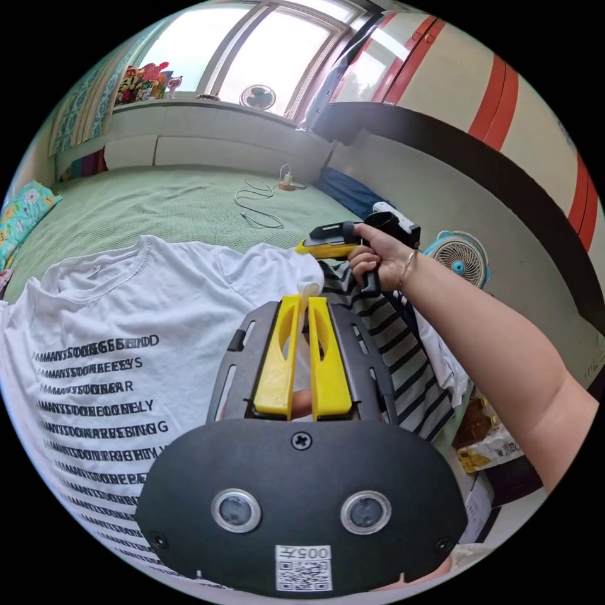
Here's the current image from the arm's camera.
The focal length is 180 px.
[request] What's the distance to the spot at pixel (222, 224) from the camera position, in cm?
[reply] 45.7 centimetres
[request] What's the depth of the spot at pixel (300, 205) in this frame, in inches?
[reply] 31.6 inches
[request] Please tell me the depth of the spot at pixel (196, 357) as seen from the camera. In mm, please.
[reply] 202 millimetres
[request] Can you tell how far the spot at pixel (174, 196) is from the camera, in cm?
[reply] 49.6 centimetres
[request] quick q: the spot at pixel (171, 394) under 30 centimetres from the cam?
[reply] Yes
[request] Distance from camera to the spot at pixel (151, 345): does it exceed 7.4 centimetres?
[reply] Yes
